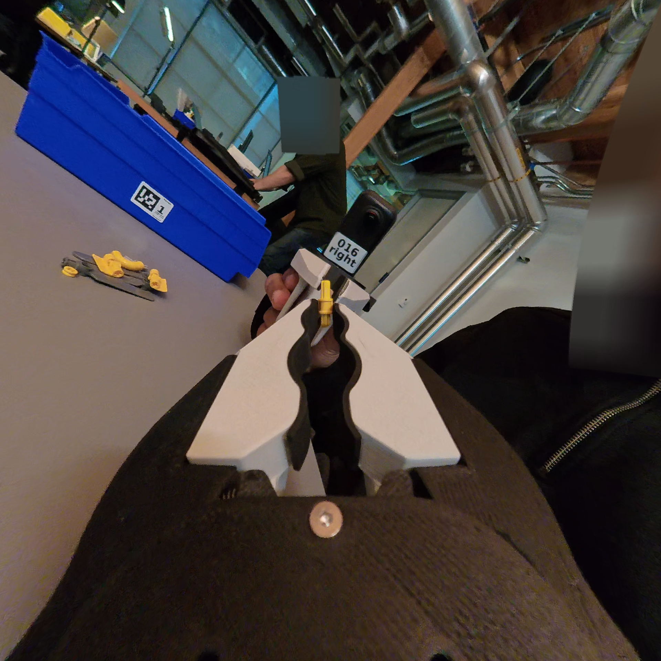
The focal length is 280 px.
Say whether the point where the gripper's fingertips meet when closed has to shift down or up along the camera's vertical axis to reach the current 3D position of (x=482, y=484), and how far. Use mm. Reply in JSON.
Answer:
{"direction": "down", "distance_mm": 47}

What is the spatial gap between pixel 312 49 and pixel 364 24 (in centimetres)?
115.5

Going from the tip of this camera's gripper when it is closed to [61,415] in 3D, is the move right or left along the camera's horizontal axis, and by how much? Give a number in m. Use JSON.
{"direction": "left", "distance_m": 0.120}

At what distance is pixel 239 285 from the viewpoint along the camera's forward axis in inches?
18.32

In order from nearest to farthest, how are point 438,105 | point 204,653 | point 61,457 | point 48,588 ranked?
1. point 204,653
2. point 48,588
3. point 61,457
4. point 438,105

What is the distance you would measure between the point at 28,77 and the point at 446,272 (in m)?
3.689

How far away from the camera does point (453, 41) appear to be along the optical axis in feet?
6.843

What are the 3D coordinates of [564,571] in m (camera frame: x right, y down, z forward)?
(0.040, 0.041, 0.047)

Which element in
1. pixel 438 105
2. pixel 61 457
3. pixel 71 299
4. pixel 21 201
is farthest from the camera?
pixel 438 105

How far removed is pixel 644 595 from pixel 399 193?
17.624 feet

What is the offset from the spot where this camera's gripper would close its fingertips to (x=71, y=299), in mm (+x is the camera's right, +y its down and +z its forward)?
(-168, -6, 27)

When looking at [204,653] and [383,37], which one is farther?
[383,37]

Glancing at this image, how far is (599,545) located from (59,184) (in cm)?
55.9

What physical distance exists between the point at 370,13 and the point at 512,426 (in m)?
4.582

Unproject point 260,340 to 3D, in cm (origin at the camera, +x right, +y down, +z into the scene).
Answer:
(-2.6, 0.4, 10.3)

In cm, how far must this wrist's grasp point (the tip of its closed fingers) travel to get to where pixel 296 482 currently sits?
13.4

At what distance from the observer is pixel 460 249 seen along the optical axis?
3160mm

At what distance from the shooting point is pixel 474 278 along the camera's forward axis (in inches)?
118.66

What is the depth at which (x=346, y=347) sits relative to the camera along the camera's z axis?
10.3cm

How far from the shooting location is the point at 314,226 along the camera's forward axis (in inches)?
75.90

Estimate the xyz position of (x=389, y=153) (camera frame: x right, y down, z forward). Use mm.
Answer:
(810, -2411, 3782)

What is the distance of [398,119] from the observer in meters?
3.561

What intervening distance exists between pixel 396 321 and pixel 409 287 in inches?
16.81

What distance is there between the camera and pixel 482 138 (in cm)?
240.8

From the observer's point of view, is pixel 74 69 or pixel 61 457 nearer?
pixel 61 457

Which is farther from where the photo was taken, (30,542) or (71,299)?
(71,299)

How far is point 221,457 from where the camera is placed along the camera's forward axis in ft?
0.211
